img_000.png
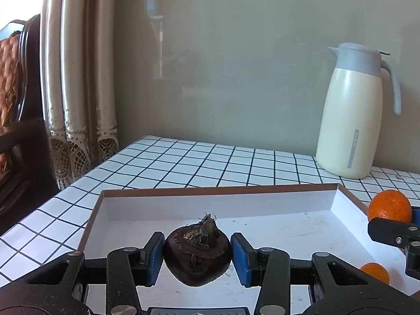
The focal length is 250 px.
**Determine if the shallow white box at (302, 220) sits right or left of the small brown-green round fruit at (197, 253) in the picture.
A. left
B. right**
B

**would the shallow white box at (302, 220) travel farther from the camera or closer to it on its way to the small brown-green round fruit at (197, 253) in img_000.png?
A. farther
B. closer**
B

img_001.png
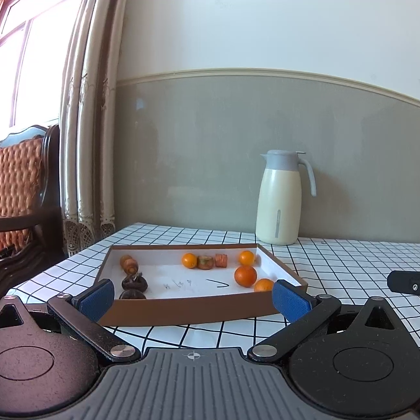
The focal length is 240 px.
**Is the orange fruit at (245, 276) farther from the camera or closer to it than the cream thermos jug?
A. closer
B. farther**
A

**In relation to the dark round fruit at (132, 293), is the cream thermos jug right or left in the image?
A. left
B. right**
B

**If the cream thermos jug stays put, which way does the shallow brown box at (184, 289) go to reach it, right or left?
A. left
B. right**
B

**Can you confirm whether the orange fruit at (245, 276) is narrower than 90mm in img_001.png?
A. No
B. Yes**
B

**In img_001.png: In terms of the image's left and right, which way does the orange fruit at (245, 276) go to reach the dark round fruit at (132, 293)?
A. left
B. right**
A

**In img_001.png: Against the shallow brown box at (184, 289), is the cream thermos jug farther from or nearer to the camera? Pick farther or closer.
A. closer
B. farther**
B

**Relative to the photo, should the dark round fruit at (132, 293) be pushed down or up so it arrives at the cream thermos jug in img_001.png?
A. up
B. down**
A

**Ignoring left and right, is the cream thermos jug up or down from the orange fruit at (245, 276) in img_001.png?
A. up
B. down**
A

